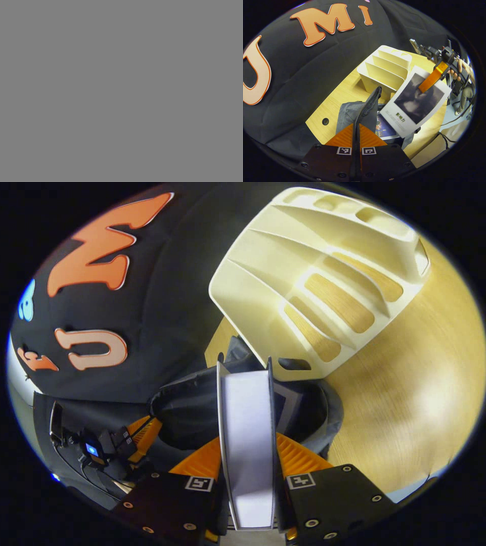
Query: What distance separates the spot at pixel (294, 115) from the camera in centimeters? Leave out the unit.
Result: 33.7
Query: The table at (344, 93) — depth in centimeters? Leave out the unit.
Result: 56.0
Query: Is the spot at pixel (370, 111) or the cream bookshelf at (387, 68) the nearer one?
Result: spot at pixel (370, 111)
